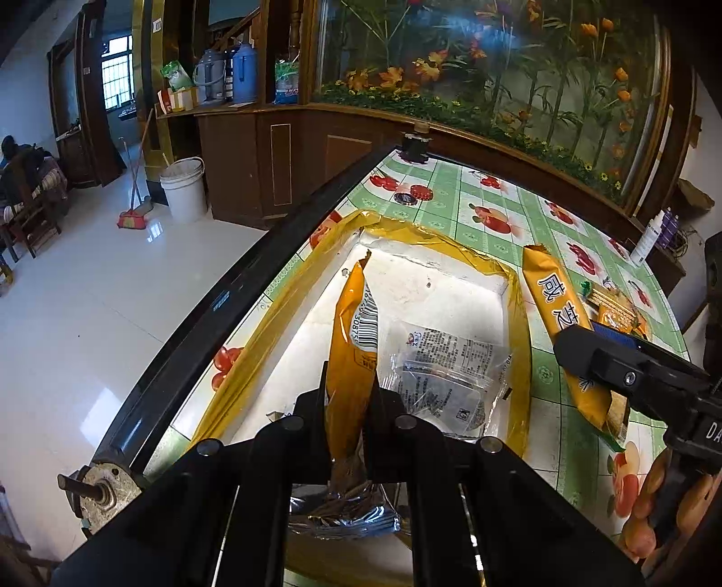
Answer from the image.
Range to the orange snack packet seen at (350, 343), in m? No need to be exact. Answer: The depth is 0.09 m.
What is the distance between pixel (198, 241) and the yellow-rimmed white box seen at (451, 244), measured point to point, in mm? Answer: My estimate is 1601 mm.
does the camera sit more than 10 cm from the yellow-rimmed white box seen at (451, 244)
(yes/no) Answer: Yes
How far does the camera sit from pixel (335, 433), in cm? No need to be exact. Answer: About 8 cm.
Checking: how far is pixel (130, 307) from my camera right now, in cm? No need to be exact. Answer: Maybe 111 cm.
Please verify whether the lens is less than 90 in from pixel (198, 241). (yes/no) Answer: Yes
